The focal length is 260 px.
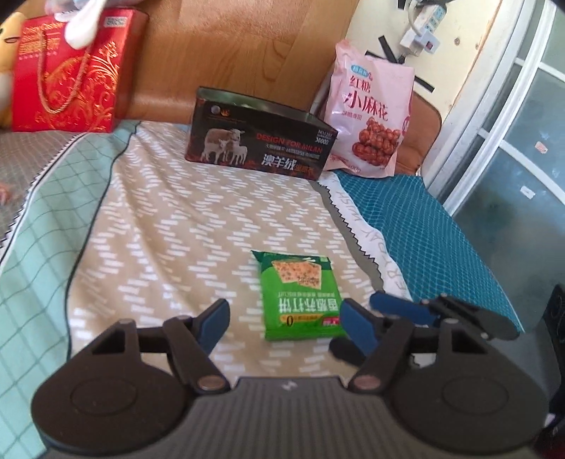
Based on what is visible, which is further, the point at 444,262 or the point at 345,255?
the point at 444,262

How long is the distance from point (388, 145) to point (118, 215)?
437 mm

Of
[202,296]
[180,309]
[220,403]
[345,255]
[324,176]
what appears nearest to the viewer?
[220,403]

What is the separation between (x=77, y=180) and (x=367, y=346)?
0.290 m

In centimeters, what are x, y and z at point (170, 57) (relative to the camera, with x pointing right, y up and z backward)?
(-20.7, 32.4, -34.0)

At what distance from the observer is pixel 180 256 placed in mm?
196

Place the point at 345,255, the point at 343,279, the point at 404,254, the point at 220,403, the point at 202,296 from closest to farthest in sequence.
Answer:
the point at 220,403
the point at 202,296
the point at 343,279
the point at 345,255
the point at 404,254

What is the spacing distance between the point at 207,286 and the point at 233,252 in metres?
0.045

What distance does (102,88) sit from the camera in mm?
257

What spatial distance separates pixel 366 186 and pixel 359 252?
7.56 inches

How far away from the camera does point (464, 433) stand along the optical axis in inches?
1.36

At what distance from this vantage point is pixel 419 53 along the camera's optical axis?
1.376 feet

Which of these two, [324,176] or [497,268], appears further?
[497,268]

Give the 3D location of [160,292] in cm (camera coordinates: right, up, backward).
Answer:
(-8.8, -3.4, -16.2)

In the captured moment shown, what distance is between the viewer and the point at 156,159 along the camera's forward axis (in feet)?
0.940

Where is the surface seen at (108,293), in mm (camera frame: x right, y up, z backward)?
(-122, -34, -145)

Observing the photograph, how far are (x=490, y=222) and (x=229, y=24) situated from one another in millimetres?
722

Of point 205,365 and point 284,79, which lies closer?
point 205,365

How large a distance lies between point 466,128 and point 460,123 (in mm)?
23

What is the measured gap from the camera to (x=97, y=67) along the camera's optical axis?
23.1cm

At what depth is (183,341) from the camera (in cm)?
7.7

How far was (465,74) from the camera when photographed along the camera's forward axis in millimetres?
499

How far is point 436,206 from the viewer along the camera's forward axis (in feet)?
1.672
